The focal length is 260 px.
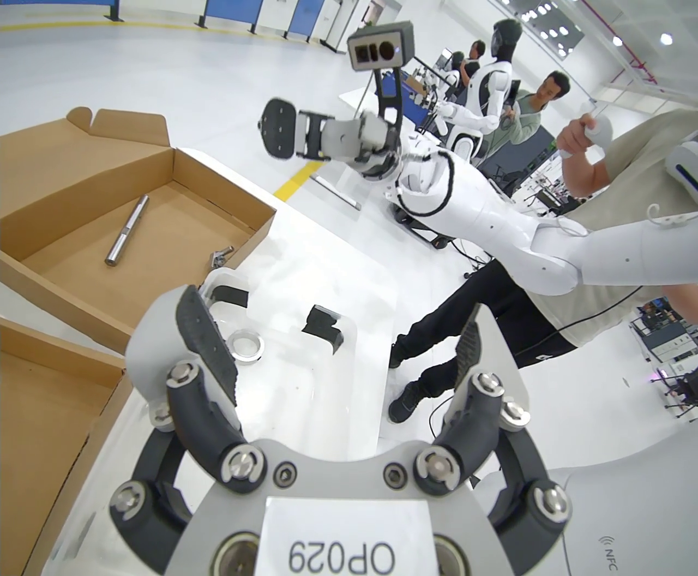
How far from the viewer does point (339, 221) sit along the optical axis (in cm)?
196.1

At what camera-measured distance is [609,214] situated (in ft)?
1.799

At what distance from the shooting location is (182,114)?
182.3 centimetres

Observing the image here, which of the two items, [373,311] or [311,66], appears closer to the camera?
[373,311]

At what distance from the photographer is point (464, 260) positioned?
2647mm

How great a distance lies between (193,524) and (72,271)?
41.0 centimetres

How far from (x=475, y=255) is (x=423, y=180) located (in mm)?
2800

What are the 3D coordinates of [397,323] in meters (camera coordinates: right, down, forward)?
(0.367, 0.187, 1.621)

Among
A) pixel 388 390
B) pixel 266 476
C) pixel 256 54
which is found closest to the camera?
pixel 266 476

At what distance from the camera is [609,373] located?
2.891m

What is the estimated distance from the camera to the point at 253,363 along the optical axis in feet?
1.166

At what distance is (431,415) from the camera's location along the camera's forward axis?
4.312 ft

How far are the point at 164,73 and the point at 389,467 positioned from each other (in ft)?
10.225

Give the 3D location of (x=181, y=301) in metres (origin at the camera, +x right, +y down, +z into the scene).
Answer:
(-0.054, 0.003, 0.089)

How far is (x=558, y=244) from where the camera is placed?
15.84 inches

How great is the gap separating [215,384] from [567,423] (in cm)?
276.7

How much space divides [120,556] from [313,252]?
50.3 cm

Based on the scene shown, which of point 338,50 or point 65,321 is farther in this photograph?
point 338,50

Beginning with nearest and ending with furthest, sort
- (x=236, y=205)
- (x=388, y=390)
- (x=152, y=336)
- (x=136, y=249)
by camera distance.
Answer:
1. (x=152, y=336)
2. (x=136, y=249)
3. (x=236, y=205)
4. (x=388, y=390)

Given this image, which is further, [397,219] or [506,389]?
[397,219]

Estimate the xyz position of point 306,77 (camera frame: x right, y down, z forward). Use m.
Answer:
(-0.481, -3.240, 3.782)

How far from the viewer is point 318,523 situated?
0.049 m

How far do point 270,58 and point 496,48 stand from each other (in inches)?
132.22
